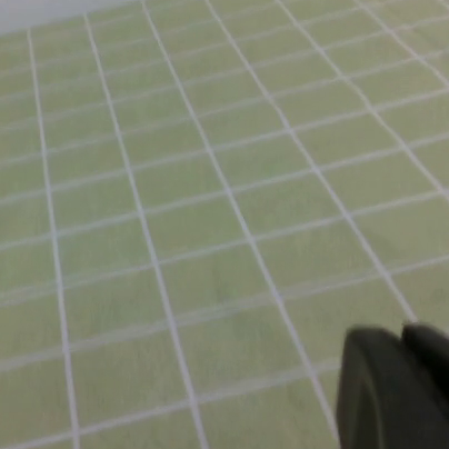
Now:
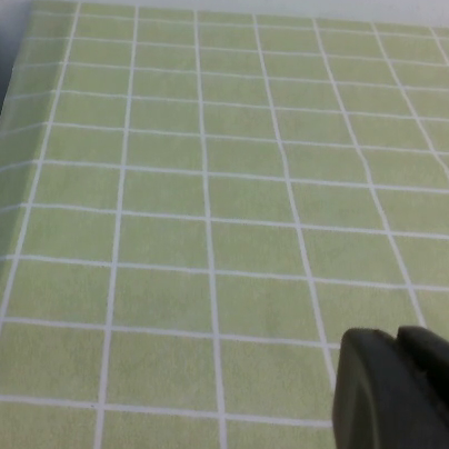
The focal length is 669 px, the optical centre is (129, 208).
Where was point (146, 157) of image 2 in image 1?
[68, 172]
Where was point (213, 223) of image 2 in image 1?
[147, 216]
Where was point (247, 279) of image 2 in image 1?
[190, 259]
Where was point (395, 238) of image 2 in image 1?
[323, 173]
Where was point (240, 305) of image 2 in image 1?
[189, 286]
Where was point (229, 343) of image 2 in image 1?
[186, 327]
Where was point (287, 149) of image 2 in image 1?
[202, 120]
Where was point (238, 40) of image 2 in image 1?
[133, 30]
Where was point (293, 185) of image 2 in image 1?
[216, 153]
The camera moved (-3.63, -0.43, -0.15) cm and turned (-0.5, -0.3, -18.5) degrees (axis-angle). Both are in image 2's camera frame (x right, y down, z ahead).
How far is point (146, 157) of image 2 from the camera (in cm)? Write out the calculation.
In image 1: (68, 172)
Lens distortion: small
With the camera's turn undone = (68, 172) rotated by (0.5, 0.3, 18.5) degrees = (87, 149)
Shift in x = 87 - 146 = -59 px
Pixels from centre = 87 - 129 = -42 px
Depth = (focal length * move right - pixels from centre * move ahead) / shift = (669 * (-3.63) - (-42) * (-0.15)) / (-59) = (-2428.47 - 6.3) / (-59) = -2434.77 / (-59) = 41.3 cm
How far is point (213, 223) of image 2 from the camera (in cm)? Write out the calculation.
In image 1: (147, 216)
Lens distortion: small
With the camera's turn undone = (147, 216) rotated by (0.5, 0.3, 18.5) degrees = (148, 216)
Shift in x = 148 - 213 = -65 px
Pixels from centre = 148 - 129 = 19 px
Depth = (focal length * move right - pixels from centre * move ahead) / shift = (669 * (-3.63) - 19 * (-0.15)) / (-65) = (-2428.47 - (-2.85)) / (-65) = -2425.62 / (-65) = 37.3 cm
